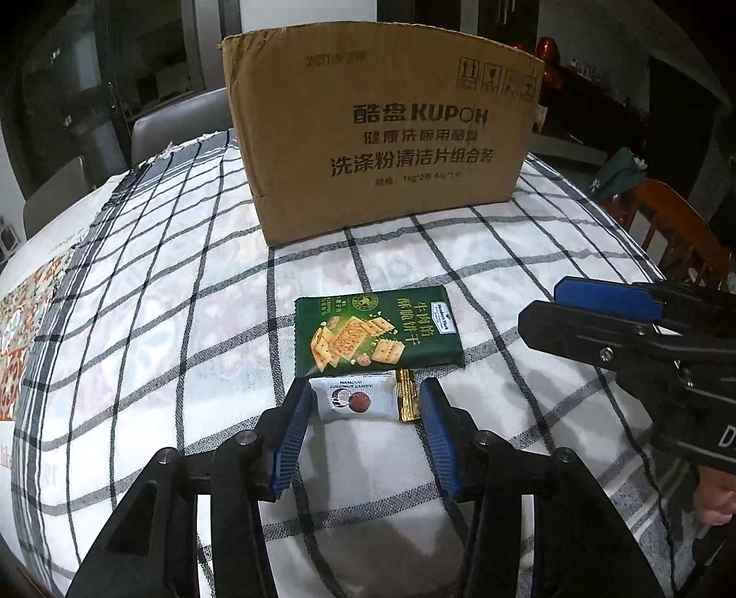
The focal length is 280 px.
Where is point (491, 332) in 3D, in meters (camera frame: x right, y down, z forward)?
(0.073, 0.011, 0.153)

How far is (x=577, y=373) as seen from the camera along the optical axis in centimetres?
13.3

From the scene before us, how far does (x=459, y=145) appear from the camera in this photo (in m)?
0.17

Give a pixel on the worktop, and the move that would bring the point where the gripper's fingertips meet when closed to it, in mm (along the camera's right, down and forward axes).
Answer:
[184, 321], offset (-119, -29, 29)

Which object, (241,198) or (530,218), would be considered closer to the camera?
(530,218)

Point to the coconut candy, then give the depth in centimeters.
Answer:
(353, 401), 12.2 centimeters

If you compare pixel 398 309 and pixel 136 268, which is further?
pixel 136 268

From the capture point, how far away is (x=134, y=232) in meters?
0.23

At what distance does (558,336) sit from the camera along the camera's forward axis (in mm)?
82

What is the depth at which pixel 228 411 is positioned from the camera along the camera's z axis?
126mm

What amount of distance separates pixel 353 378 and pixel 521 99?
0.774 feet

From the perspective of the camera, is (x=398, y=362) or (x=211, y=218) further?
(x=211, y=218)

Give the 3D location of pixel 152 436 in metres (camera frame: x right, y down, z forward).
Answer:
(-0.117, 0.068, 0.113)

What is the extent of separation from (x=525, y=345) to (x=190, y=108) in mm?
766

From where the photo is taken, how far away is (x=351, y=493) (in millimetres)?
104

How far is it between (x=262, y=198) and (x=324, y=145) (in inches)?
1.99

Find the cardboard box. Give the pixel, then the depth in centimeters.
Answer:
(381, 128), 14.9 centimeters

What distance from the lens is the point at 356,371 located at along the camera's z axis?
0.13m

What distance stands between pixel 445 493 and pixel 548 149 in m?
2.89

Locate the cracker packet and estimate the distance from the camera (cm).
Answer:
[376, 333], 14.0 cm

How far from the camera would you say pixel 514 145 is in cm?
18.5
